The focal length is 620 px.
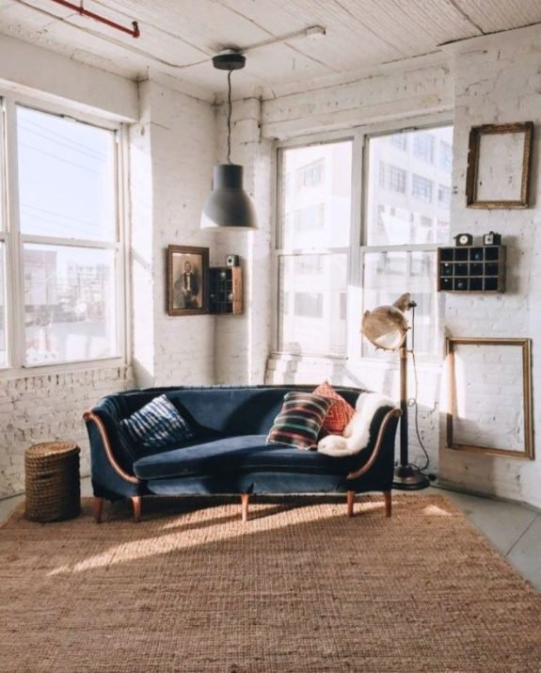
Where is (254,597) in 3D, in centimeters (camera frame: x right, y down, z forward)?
(-8, 128, 305)

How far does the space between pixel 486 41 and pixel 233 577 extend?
3863 mm

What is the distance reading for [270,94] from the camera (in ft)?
18.2

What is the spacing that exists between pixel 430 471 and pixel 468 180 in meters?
2.27

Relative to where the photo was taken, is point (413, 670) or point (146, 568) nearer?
point (413, 670)

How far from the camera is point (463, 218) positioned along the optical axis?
453 centimetres

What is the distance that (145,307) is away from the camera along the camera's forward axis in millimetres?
5301

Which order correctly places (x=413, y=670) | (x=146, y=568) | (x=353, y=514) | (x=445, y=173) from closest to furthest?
(x=413, y=670)
(x=146, y=568)
(x=353, y=514)
(x=445, y=173)

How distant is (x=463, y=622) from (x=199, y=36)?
156 inches

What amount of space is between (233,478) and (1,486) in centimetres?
179

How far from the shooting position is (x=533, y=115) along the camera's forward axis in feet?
13.8

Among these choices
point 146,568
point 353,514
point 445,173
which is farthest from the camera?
point 445,173

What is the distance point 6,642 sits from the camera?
8.78 ft

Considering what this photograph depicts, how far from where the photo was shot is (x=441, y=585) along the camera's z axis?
3.17 m

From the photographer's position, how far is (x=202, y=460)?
155 inches

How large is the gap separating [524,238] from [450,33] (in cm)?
149

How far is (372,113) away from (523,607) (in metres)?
3.77

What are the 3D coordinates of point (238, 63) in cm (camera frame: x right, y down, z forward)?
(-24, -207, 470)

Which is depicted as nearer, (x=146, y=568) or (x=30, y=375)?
(x=146, y=568)

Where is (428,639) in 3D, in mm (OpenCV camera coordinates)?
(687, 1317, 2693)

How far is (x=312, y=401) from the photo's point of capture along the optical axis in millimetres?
4391

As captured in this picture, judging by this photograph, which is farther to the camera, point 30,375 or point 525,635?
point 30,375

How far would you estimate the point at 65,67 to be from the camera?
4.64 metres
